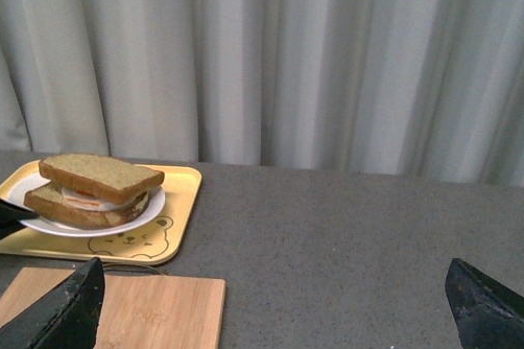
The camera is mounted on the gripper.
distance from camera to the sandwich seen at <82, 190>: 522 mm.
